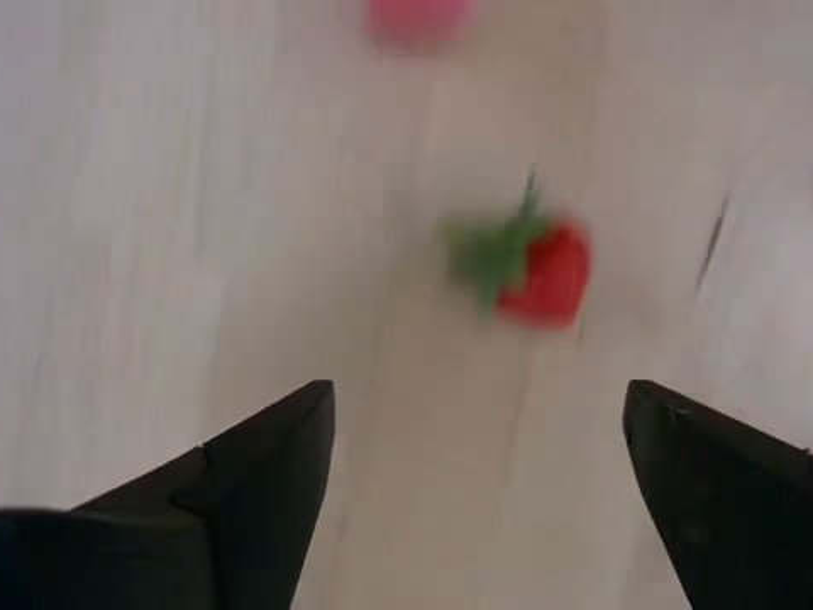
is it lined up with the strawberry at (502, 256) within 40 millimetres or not Yes
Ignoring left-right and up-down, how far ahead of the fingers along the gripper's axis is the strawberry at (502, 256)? ~6.7 centimetres
